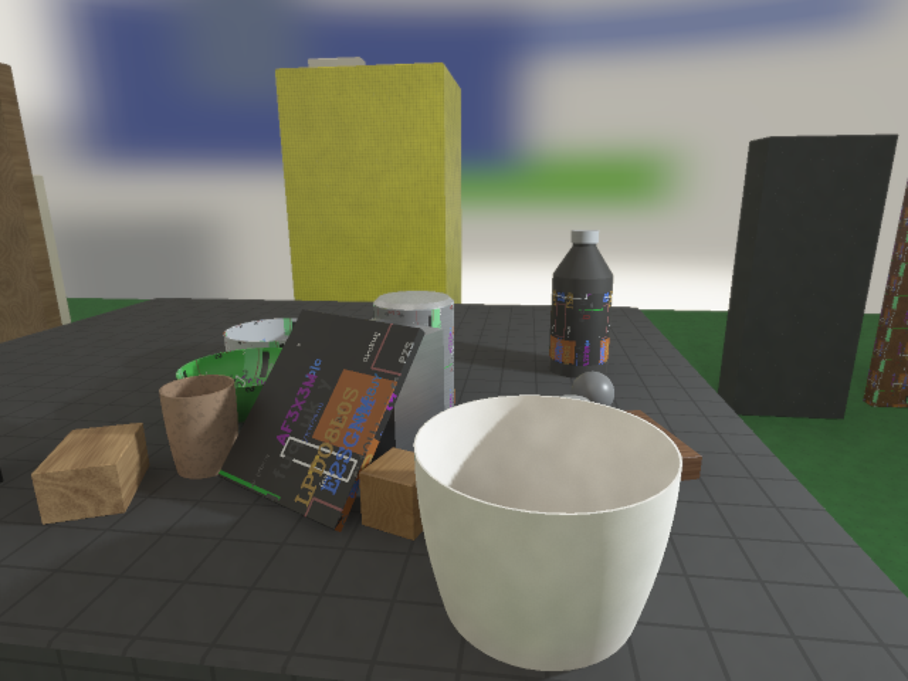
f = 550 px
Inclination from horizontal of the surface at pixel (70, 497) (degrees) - 90°
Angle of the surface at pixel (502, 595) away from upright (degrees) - 9°
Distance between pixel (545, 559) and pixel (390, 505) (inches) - 6 inches
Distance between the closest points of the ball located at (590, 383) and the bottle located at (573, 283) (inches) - 3 inches
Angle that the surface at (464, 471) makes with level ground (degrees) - 82°
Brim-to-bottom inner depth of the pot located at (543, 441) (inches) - 3 inches
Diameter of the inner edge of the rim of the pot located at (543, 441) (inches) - 5 inches
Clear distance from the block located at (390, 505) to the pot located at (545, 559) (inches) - 1 inch
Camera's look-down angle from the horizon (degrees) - 15°
